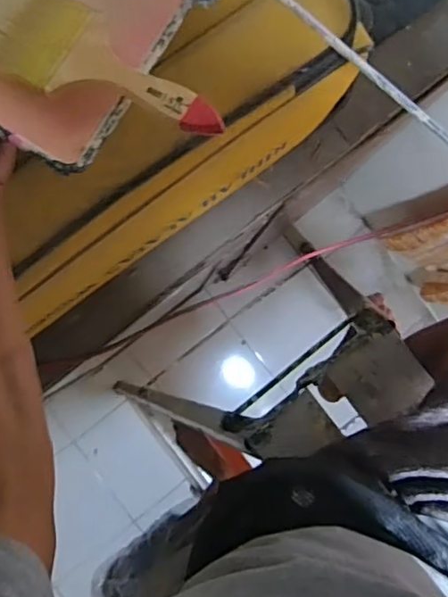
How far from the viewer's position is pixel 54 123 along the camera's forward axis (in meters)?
0.411

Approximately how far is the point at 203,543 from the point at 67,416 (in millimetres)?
2044

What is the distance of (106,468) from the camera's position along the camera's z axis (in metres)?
2.539

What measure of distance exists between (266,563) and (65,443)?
2.239 m

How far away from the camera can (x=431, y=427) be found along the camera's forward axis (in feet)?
2.056

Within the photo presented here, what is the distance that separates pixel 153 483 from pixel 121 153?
2.247 meters

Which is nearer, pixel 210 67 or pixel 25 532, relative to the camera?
pixel 25 532

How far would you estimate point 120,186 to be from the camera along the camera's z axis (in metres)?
0.498

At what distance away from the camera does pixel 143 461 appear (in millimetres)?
2532

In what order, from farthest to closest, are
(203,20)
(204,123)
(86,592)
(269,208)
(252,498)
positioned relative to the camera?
(86,592) → (269,208) → (252,498) → (203,20) → (204,123)

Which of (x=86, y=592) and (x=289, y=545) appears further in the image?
(x=86, y=592)

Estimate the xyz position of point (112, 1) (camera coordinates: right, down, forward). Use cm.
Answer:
(-8.1, -21.7, 41.6)

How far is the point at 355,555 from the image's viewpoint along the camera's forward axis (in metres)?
0.444

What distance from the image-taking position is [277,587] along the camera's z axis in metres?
0.400

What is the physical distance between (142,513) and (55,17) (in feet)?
7.968

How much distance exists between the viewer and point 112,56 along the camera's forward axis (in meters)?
0.381

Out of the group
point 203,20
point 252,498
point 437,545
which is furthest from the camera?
point 252,498

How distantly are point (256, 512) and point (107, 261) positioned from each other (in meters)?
0.286

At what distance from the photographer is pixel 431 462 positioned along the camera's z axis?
60.4 centimetres

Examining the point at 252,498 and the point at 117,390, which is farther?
the point at 117,390

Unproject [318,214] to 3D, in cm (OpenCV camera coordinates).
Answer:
(41.6, -37.2, 259.2)

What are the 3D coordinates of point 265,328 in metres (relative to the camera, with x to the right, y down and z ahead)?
(0.187, 0.136, 2.660)

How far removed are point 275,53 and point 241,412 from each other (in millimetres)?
527
